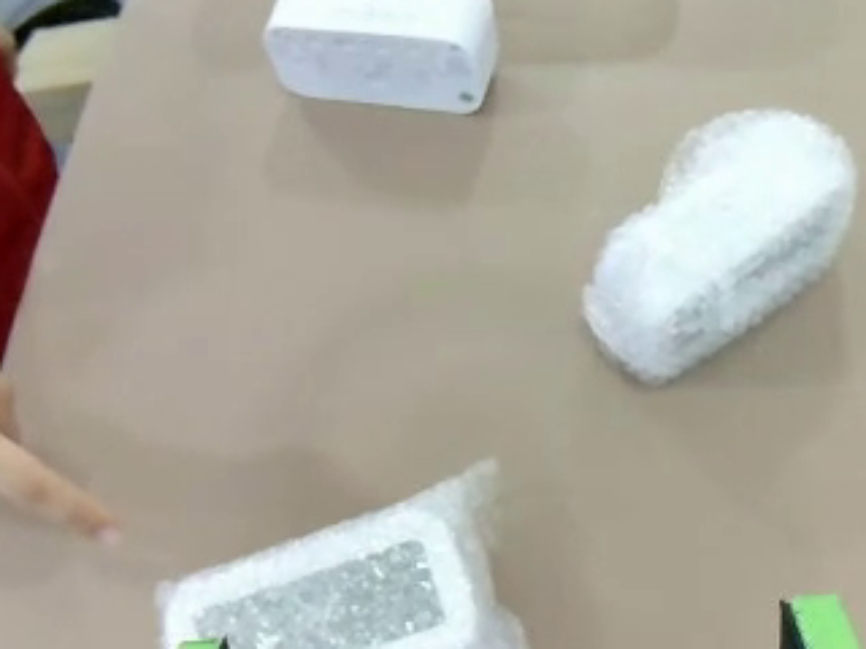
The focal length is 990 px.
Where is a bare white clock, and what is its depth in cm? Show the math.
Location: (385, 41)
Edges: (267, 28), (496, 53)
Size in the image = sqrt((496 - 267)^2 + (53 - 28)^2) = 230 px
Real size ≈ 13.9 cm
Depth = focal length * real size / size in the image = 990 * 13.9 / 230 = 59.8 cm
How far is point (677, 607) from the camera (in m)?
0.459
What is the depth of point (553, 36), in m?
0.629
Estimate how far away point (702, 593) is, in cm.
46.2
